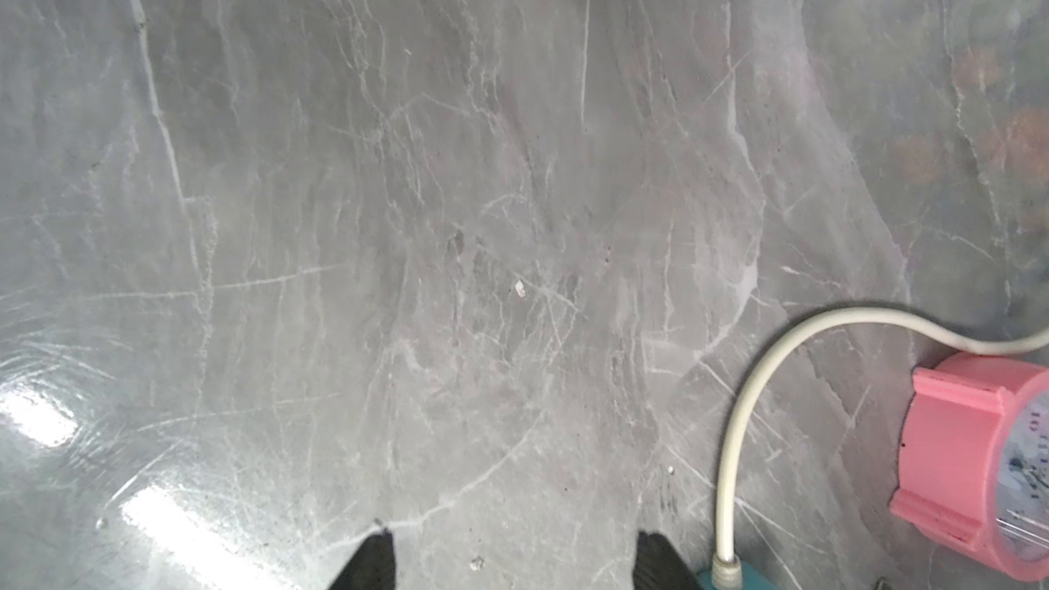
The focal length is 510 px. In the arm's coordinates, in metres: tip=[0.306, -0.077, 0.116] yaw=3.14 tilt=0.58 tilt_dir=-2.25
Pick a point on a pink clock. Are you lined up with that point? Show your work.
Pink clock: pixel (1002, 424)
Spot straight below the gripper: (419, 406)
Gap right in the picture ≈ 0.270 m
Gap up in the picture ≈ -0.026 m
Picture right, in the arm's axes = (cos(yaw), sin(yaw)) = (cos(3.14), sin(3.14)) = (-1.000, 0.002)
Picture up, in the arm's axes = (-sin(yaw), cos(yaw)) = (-0.002, -1.000)
Move = gap right * picture right + gap up * picture up = 0.270 * (-1.000, 0.002) + (-0.026) * (-0.002, -1.000) = (-0.270, 0.027) m
Target = tip + move = (0.306, -0.077) + (-0.270, 0.027) = (0.036, -0.050) m
Distance to move = sqrt((-0.270)^2 + 0.027^2) = 0.271 m
Lined up (within 0.02 m)? 0.271 >= 0.02, so no
